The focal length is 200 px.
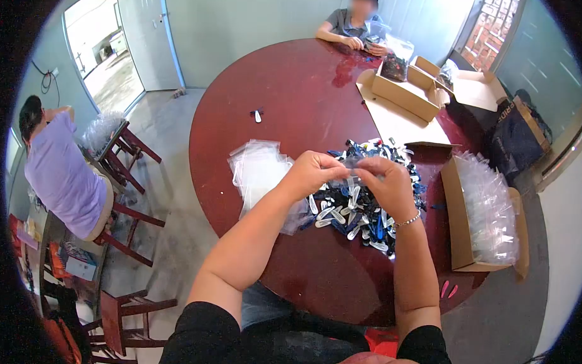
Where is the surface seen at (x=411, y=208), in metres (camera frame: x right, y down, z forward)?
(0.193, 0.043, 0.267)

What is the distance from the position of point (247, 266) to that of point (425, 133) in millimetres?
692

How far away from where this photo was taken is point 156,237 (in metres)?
1.139

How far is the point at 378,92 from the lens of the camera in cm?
62.7

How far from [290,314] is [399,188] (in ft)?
1.228

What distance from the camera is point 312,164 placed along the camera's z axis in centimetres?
32.8

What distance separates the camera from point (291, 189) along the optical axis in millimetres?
321

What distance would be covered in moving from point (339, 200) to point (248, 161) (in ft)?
0.756

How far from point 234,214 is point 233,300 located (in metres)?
0.180

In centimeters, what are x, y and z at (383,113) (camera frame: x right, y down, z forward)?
(31.8, -24.2, 59.4)

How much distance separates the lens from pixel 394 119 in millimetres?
581

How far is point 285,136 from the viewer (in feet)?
1.679

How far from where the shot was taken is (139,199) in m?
1.307

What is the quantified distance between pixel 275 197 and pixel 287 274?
0.658 ft

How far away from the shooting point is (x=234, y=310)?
0.257 metres

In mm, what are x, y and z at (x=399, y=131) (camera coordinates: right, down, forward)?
(353, -165, 550)

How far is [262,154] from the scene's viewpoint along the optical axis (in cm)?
47.5
